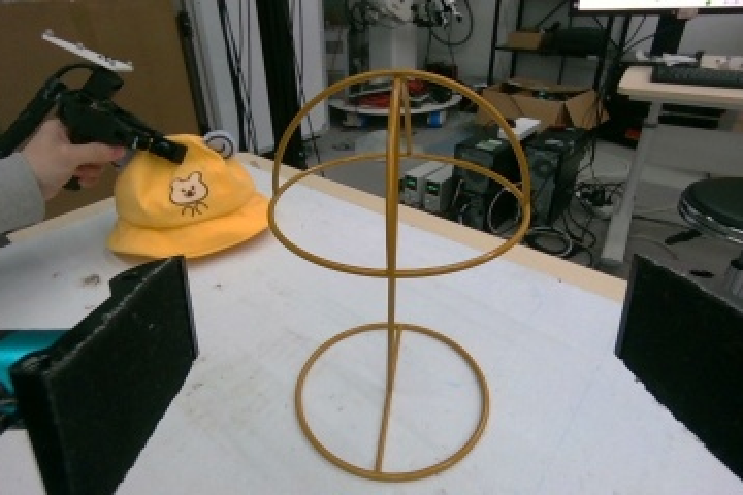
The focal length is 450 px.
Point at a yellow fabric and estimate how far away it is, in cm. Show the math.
Pixel: (190, 205)
Opposite edges: (116, 195), (261, 195)
Size in pixels = 261 - 116 = 145 px
Actual size: about 17.5 cm
Depth = focal length * actual size / size in pixels = 450 * 17.5 / 145 = 54.3 cm
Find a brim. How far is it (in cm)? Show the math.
Pixel: (197, 240)
Opposite edges: (108, 247), (266, 218)
Size in pixels = sqrt((266 - 108)^2 + (247 - 218)^2) = 161 px
Actual size: about 19.4 cm
Depth = focal length * actual size / size in pixels = 450 * 19.4 / 161 = 54.2 cm
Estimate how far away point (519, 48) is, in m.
2.888
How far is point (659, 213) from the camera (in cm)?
189.3
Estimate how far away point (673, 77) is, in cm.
124.5
